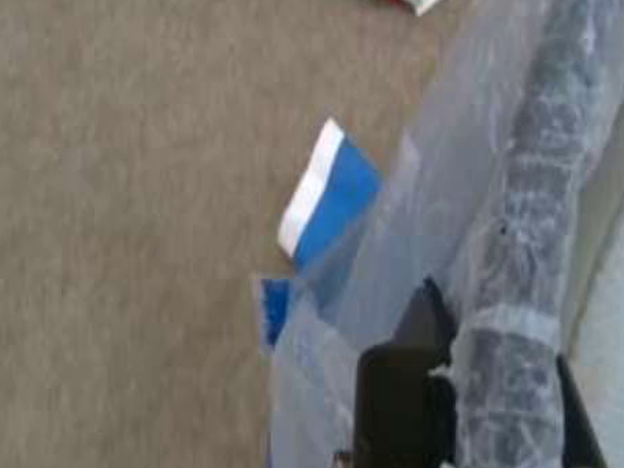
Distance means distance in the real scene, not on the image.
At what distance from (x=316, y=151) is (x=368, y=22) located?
93 mm

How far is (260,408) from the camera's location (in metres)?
0.38

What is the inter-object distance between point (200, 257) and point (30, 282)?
94mm

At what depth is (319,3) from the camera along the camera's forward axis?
0.49 m

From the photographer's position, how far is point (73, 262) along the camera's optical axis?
403 millimetres

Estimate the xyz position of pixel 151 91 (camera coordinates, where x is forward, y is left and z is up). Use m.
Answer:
(0.456, 0.101, 0.068)

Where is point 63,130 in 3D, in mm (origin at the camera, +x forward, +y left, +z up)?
(441, 151, 46)

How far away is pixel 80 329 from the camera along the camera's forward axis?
1.269 ft

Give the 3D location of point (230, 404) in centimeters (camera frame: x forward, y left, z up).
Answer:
(37.5, 4.4, -7.2)

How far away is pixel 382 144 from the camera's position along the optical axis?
445 mm

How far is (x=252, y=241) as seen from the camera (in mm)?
416

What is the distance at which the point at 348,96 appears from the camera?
459mm

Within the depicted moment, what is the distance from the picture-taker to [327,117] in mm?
453

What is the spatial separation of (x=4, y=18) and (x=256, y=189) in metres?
0.19

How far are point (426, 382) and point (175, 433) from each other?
27.3 centimetres

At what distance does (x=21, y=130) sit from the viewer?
17.32 inches

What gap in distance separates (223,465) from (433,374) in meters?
0.27

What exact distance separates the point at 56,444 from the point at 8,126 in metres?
0.16
